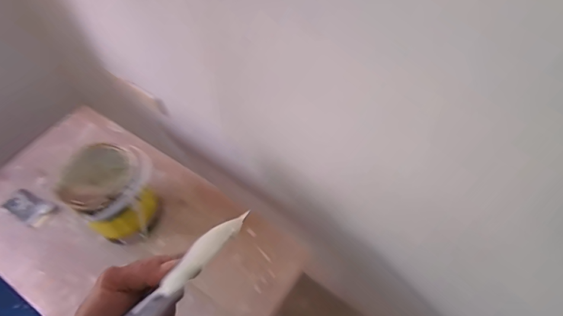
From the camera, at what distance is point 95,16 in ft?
3.764

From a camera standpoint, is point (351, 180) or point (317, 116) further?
point (317, 116)

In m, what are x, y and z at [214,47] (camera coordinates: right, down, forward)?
(-0.266, -0.436, 1.478)

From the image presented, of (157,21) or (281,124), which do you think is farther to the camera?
(281,124)

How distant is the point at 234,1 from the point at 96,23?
1.619 ft

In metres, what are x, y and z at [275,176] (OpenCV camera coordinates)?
(-0.027, 0.080, 1.612)

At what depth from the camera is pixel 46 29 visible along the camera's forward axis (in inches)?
42.53

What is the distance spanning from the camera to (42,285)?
3.037 feet

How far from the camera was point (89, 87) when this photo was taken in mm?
1351

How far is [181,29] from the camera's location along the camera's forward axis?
1393 millimetres

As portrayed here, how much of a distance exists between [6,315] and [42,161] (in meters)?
0.750

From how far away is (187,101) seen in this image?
5.302 ft

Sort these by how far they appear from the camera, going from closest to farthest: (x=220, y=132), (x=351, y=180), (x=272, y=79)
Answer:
(x=351, y=180) < (x=272, y=79) < (x=220, y=132)

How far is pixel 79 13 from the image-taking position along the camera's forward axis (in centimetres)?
110.6

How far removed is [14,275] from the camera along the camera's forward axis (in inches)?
36.13

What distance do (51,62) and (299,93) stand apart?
0.924 meters

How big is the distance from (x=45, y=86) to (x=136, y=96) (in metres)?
0.297

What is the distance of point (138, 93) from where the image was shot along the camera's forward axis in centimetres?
141.9

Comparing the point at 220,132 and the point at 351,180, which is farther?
the point at 220,132

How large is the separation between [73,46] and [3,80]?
377 mm

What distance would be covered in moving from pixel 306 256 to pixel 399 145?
1.981 ft

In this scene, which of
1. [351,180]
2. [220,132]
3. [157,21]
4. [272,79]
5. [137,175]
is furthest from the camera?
[220,132]

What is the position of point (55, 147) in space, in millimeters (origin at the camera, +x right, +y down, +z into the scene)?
(-675, -33, 1117)
